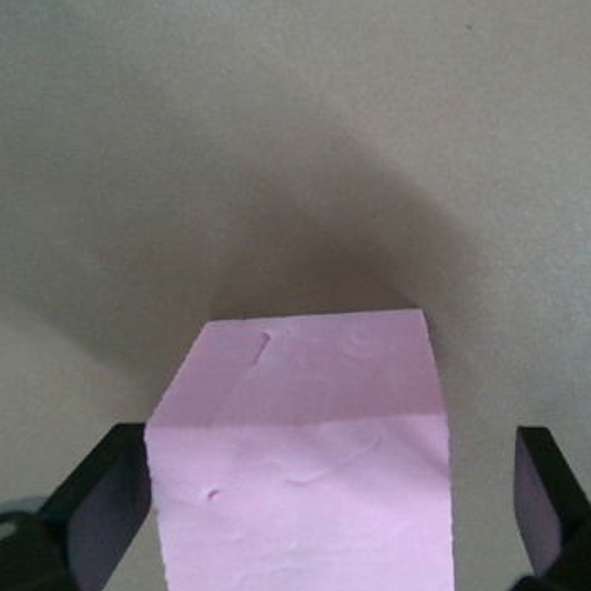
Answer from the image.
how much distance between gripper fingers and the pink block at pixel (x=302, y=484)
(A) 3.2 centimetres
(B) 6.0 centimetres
A
